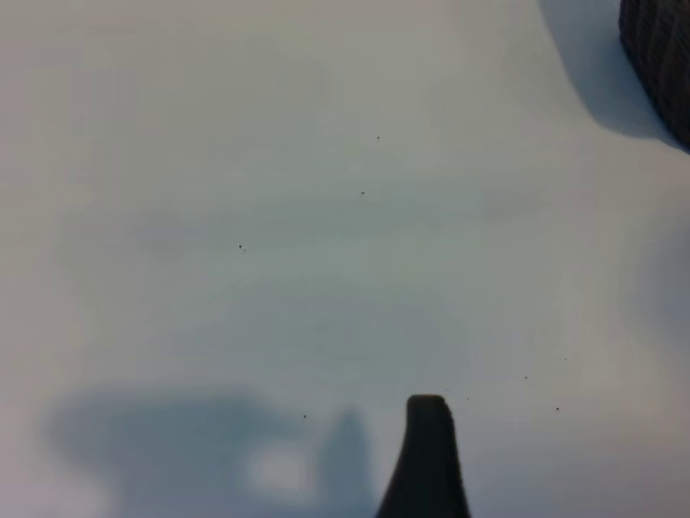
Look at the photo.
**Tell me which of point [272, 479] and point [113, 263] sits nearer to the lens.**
Point [272, 479]

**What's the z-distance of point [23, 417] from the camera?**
0.276 m

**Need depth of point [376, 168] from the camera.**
0.354 m

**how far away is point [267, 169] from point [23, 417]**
0.187 m

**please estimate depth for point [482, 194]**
0.345 m

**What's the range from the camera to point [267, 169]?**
0.353 m

